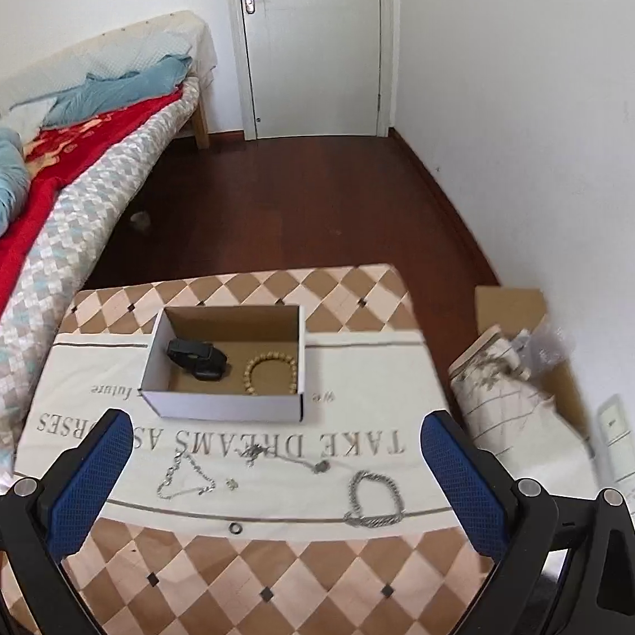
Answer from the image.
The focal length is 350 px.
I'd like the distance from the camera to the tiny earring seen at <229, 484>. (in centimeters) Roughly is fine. 35
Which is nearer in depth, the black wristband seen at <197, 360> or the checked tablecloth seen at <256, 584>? checked tablecloth
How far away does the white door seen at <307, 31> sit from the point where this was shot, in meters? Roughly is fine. 1.51
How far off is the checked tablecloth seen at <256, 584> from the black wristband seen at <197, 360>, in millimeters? 270
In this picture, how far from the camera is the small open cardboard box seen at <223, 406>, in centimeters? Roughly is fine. 37
